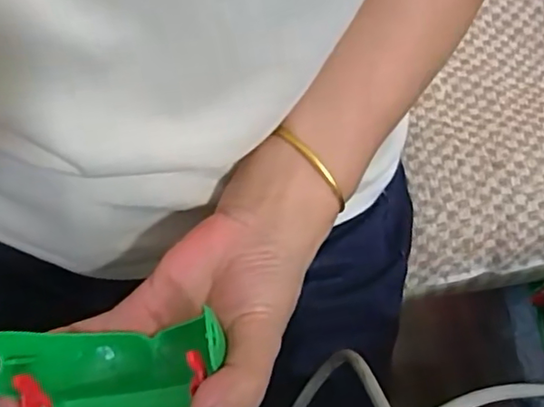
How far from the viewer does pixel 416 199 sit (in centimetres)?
47.5

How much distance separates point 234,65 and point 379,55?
0.101 meters

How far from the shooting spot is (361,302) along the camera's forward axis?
40.0 centimetres

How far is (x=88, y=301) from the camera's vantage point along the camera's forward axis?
1.384 ft

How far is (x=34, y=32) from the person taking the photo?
0.224 metres

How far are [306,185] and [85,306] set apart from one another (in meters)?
0.207

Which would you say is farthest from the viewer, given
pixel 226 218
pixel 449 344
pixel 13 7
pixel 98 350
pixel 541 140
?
pixel 449 344

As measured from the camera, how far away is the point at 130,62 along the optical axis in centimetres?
24.1

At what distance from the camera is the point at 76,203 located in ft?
1.039

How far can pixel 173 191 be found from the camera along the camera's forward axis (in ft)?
1.061

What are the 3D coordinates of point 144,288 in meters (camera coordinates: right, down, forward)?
(-0.059, 0.041, 0.282)

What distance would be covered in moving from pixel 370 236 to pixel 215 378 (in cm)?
23.5

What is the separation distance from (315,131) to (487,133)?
0.248 meters

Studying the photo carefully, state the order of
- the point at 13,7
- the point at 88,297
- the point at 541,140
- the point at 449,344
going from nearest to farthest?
1. the point at 13,7
2. the point at 88,297
3. the point at 541,140
4. the point at 449,344

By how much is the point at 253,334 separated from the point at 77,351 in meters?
0.078

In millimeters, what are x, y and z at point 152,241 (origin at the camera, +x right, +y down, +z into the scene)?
(-69, 24, 357)

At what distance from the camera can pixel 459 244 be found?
464 millimetres

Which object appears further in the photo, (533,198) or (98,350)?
(533,198)

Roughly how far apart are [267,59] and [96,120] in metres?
0.077

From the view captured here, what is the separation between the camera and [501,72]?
53.0 cm

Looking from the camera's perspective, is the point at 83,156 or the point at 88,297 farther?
the point at 88,297

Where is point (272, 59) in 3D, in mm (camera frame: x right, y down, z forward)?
(1, -60, 250)

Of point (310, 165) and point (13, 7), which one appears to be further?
point (310, 165)
